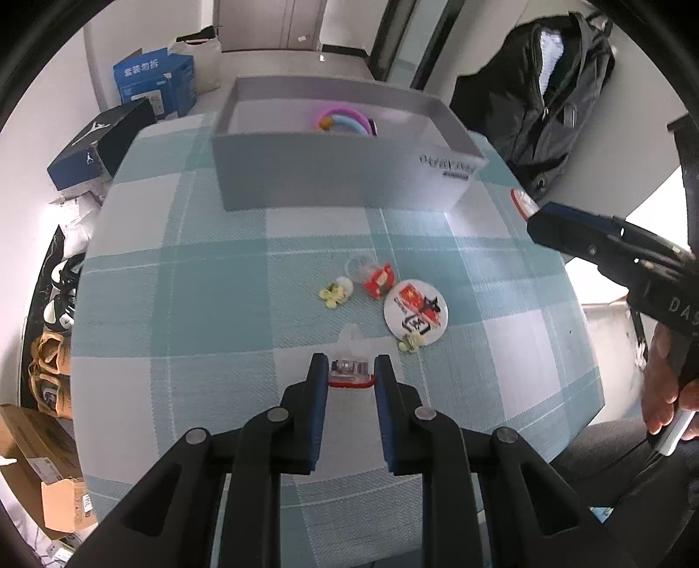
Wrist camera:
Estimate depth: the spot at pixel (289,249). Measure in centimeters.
16.3 cm.
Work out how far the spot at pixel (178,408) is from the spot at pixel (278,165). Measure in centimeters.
14.5 cm.
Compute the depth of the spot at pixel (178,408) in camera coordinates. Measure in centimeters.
11.2 cm.
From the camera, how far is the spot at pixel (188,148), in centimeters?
18.0 cm.
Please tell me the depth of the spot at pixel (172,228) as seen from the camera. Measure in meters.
0.150 m.
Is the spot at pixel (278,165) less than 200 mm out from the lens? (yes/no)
Yes.
